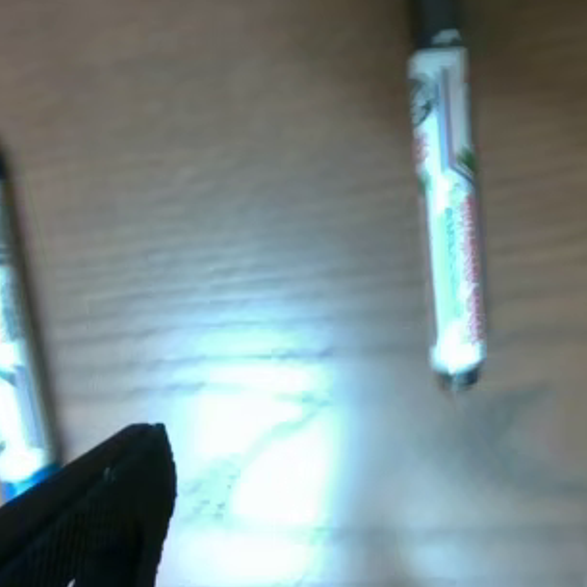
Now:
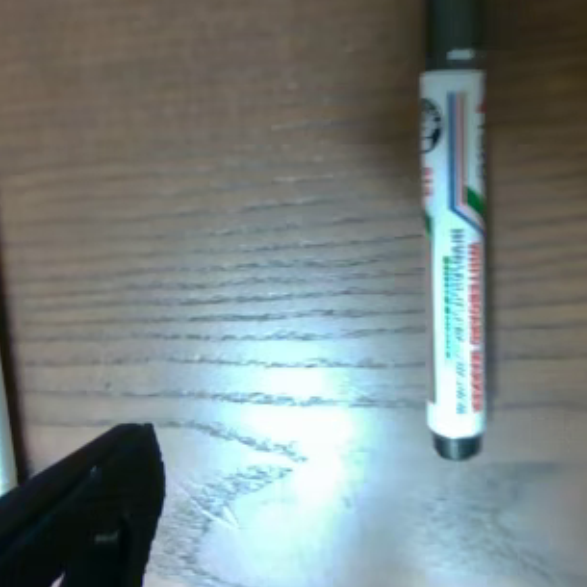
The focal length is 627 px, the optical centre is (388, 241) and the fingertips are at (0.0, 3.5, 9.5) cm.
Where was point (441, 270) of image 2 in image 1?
[438, 223]
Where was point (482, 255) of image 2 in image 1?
[475, 205]
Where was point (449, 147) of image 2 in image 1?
[441, 116]
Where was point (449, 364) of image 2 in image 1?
[448, 307]
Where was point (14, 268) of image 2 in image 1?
[41, 256]
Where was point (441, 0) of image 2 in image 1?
out of view
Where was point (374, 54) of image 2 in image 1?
[364, 39]
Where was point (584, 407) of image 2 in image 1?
[570, 332]
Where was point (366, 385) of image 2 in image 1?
[373, 334]
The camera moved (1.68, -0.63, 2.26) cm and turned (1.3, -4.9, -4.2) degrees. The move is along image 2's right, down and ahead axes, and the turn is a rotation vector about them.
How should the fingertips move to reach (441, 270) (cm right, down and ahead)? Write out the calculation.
Same point in image 1: (438, 223)
Lens distortion: small
Without the rotation = (438, 223) rotated by (-1.3, 4.9, 4.2) degrees = (493, 243)
Shift in x = 493 - 441 = 52 px
Pixels from centre = 493 - 388 = 105 px
Depth = (focal length * move right - pixels from centre * move ahead) / shift = (627 * 1.68 - 105 * 2.26) / 52 = (1053.36 - 237.3) / 52 = 816.06 / 52 = 15.7 cm
Right of the camera = (x - centre x) * depth / focal length = (441 - 388) * 15.7 / 627 = 1.3 cm
Down from the camera = (y - centre y) * depth / focal length = (270 - 241) * 15.7 / 627 = 0.7 cm
From the fingertips = (right, down, depth) - fingertips = (1.3, 0.7, 15.7) - (0.0, 3.5, 9.5) = (1.3, -2.8, 6.2) cm
Is that point where the fingertips would close? no
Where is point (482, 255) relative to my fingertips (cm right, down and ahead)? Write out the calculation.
Same point in image 1: (475, 205)
Lens distortion: small
Without the rotation = (475, 205) rotated by (-1.3, 4.9, 4.2) degrees = (532, 227)
Shift in x = 532 - 482 = 50 px
Pixels from centre = 532 - 388 = 144 px
Depth = (focal length * move right - pixels from centre * move ahead) / shift = (627 * 1.68 - 144 * 2.26) / 50 = (1053.36 - 325.44) / 50 = 727.92 / 50 = 14.6 cm
Right of the camera = (x - centre x) * depth / focal length = (482 - 388) * 14.6 / 627 = 2.2 cm
Down from the camera = (y - centre y) * depth / focal length = (255 - 241) * 14.6 / 627 = 0.3 cm
From the fingertips = (right, down, depth) - fingertips = (2.2, 0.3, 14.6) - (0.0, 3.5, 9.5) = (2.2, -3.2, 5.1) cm
Is that point where the fingertips would close? no
